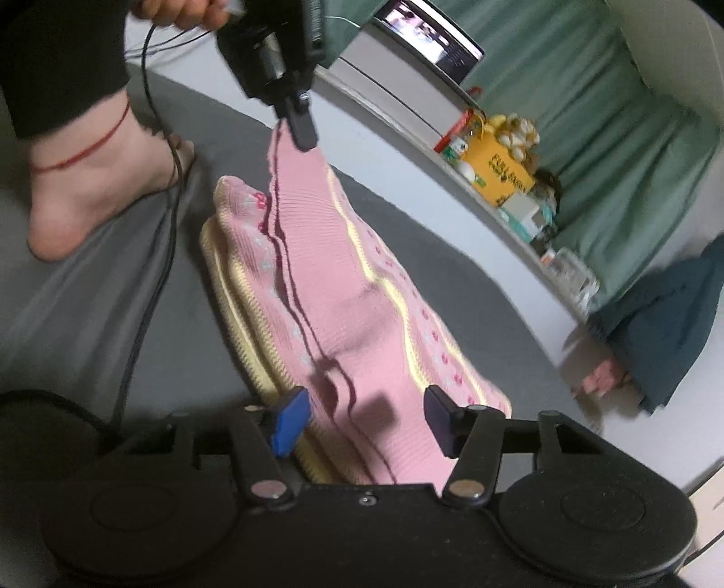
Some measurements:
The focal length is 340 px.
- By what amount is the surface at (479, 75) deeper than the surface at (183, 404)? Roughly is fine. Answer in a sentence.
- Depth difference is 95 cm.
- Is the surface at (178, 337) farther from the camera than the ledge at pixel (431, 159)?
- Nope.
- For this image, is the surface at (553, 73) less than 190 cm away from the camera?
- Yep.
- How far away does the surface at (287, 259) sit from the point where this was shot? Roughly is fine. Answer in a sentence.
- The depth is 20 cm.
